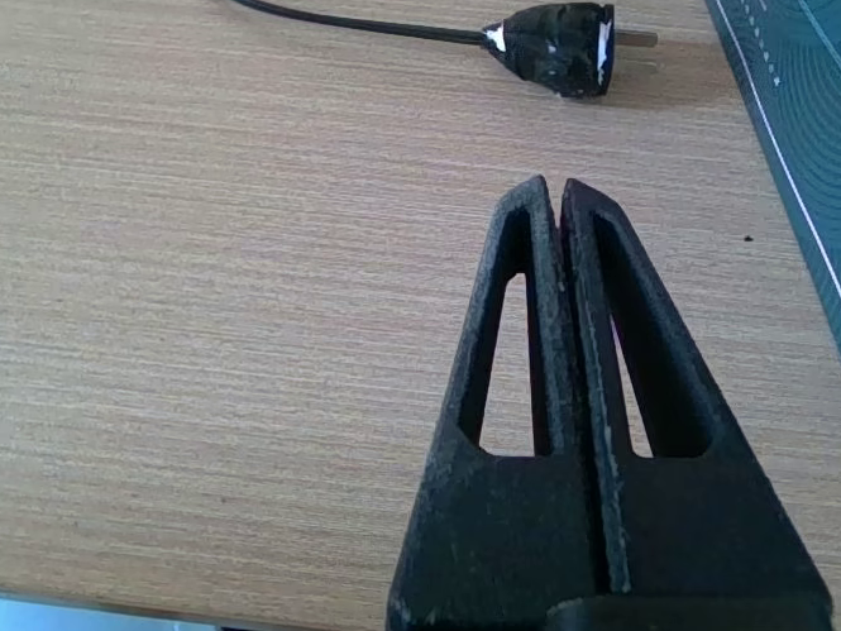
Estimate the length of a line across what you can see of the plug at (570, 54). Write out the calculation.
True size: about 3.0 cm
Edge pixels: (570, 3), (570, 98)
Size in the image = 98 - 3 = 95 px
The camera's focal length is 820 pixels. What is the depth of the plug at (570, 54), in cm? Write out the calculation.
Distance = focal length * true size / size in the image = 820 * 3.0 / 95 = 25.9 cm
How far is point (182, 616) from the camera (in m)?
0.201
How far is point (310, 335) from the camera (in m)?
0.235
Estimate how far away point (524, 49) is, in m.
0.260
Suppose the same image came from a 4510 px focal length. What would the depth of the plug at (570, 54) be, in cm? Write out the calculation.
Distance = focal length * true size / size in the image = 4510 * 3.0 / 95 = 142.4 cm
